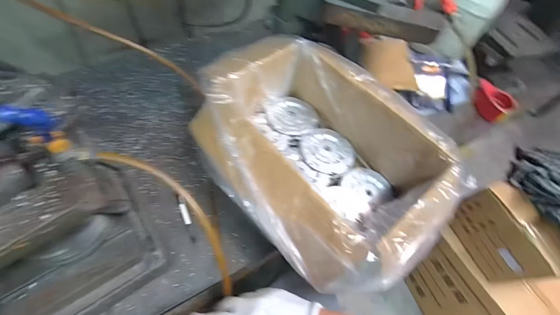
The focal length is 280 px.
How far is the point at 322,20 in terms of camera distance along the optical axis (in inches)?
25.60

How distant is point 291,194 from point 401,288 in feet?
3.356

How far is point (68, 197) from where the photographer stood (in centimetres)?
33.1

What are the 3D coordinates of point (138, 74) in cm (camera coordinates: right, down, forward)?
(-43.4, -25.5, 84.3)

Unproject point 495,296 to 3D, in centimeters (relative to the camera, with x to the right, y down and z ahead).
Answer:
(63.4, 40.9, 81.7)

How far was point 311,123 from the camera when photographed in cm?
73.4

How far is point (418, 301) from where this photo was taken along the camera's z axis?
1.161 meters

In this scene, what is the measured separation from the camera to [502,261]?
0.777m

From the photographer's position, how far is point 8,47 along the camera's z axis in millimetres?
790

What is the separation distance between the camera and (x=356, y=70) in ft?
2.046

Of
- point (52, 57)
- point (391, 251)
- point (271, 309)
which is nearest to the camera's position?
point (271, 309)

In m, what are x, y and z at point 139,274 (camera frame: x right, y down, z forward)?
(-0.277, 0.232, 0.536)

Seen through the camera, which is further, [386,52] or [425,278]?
[425,278]

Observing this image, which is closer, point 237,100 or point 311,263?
point 311,263

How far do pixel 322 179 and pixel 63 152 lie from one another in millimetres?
495

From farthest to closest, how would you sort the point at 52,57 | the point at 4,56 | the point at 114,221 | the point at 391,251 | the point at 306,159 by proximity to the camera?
the point at 52,57 > the point at 4,56 > the point at 306,159 > the point at 114,221 > the point at 391,251

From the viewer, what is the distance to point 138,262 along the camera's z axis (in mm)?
551

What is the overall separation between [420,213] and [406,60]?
0.575 meters

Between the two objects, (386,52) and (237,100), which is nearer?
(237,100)

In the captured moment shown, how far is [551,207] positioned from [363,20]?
25.50 inches

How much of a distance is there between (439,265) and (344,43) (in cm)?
83.4

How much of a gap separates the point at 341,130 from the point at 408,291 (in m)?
0.892

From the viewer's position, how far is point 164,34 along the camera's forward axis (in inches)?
40.69
